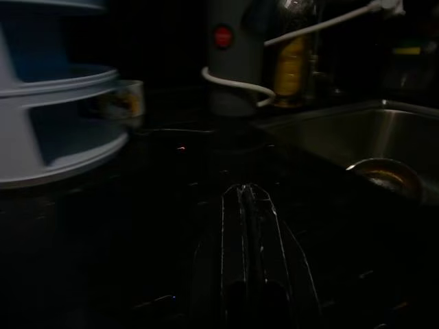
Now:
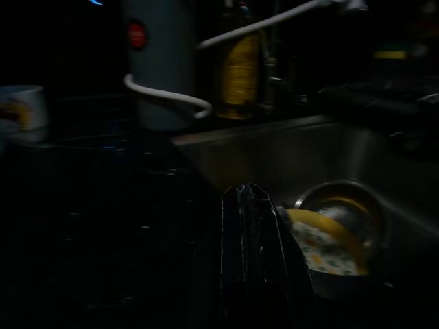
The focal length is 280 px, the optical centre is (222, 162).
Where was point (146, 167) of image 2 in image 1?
[246, 141]
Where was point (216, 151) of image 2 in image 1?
[276, 134]
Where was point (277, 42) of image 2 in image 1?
[319, 42]
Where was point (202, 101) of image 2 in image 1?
[268, 90]
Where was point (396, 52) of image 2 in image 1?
[411, 48]
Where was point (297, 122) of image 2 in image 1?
[336, 109]
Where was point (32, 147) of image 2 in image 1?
[140, 131]
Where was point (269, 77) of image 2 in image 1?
[312, 72]
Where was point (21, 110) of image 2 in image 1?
[132, 100]
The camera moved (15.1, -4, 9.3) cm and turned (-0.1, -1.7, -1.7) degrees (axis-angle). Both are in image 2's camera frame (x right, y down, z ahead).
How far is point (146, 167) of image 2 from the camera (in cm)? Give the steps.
Same point in image 1: (246, 141)
Lens distortion: small
Without the rotation = (246, 141) rotated by (0.1, 1.7, 1.7) degrees = (255, 141)
Parallax in x = 255 − 146 = 109 px
Pixels from centre = 255 − 222 = 33 px
Depth = (focal length × move right − pixels from centre × move ahead) ÷ parallax = (280 × 15.1 − 33 × 9.3) ÷ 109 = (4228 − 306.9) ÷ 109 = 3921.1 ÷ 109 = 36.0 cm
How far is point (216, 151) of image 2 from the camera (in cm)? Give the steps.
Same point in image 1: (276, 134)
Lens distortion: small
Without the rotation = (276, 134) rotated by (0.1, 1.7, 1.7) degrees = (285, 135)
Parallax in x = 285 − 216 = 69 px
Pixels from centre = 285 − 222 = 63 px
Depth = (focal length × move right − pixels from centre × move ahead) ÷ parallax = (280 × 15.1 − 63 × 9.3) ÷ 69 = (4228 − 585.9) ÷ 69 = 3642.1 ÷ 69 = 52.8 cm
